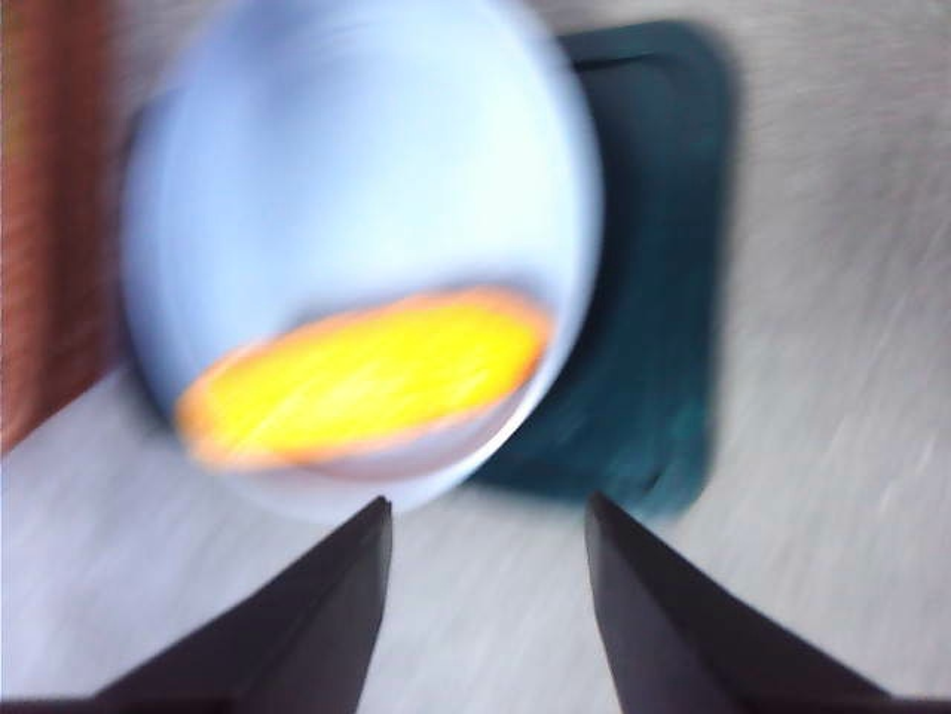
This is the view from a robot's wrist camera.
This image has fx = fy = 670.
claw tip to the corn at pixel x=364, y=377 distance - 0.104 metres
